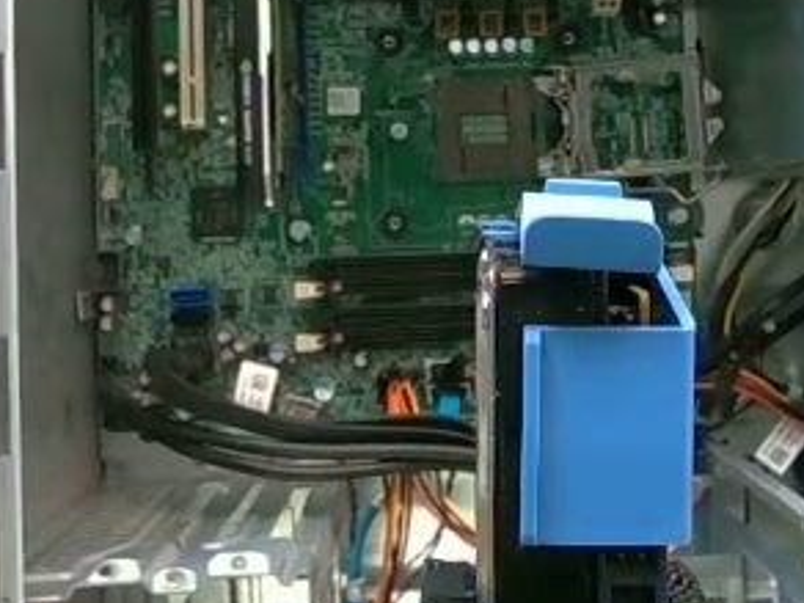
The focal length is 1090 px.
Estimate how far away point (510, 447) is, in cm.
12.7
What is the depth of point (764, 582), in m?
0.379
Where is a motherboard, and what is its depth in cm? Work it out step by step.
Location: (353, 53)
Edges: (97, 123), (706, 123)
Apparent span = 706 - 97 = 609 px
Physical span: about 24.6 cm
Depth = focal length * physical span / apparent span = 1090 * 24.6 / 609 = 44.0 cm
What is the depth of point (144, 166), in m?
0.439
